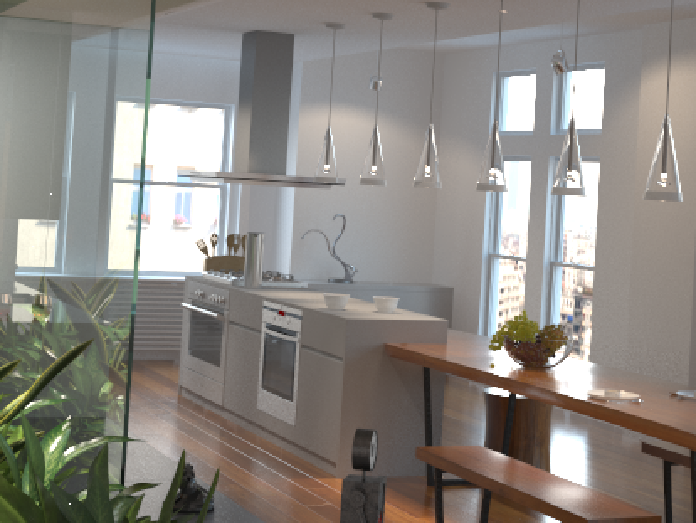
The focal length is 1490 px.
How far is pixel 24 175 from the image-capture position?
18.7ft

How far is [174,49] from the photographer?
11.8 meters

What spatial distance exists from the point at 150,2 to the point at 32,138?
1.60m

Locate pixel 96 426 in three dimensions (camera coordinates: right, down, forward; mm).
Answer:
(-738, 480, 4480)

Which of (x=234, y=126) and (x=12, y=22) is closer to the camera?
(x=12, y=22)

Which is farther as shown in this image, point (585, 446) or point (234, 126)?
point (234, 126)

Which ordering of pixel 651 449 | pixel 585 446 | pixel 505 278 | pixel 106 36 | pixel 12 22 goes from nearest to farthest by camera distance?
pixel 106 36, pixel 12 22, pixel 651 449, pixel 585 446, pixel 505 278

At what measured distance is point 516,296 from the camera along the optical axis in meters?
11.6

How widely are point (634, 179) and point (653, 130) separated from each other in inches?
19.9

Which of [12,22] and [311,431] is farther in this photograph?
[311,431]

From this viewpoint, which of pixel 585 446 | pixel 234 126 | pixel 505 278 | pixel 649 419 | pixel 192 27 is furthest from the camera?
pixel 234 126

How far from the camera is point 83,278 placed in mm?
4737

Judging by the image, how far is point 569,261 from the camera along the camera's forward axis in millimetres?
11020

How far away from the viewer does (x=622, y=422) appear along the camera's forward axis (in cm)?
589

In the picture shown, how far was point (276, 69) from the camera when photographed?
995 centimetres

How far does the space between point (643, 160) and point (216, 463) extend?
139 inches

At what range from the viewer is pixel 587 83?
10.8 metres

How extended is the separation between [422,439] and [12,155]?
3062 mm

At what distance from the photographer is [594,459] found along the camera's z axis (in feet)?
29.0

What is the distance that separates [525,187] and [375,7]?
12.3 feet

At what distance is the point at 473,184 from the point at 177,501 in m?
7.36

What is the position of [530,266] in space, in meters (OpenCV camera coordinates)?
(1.39, 0.04, 11.31)

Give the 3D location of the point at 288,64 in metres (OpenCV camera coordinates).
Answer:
(-0.40, -1.32, 9.98)
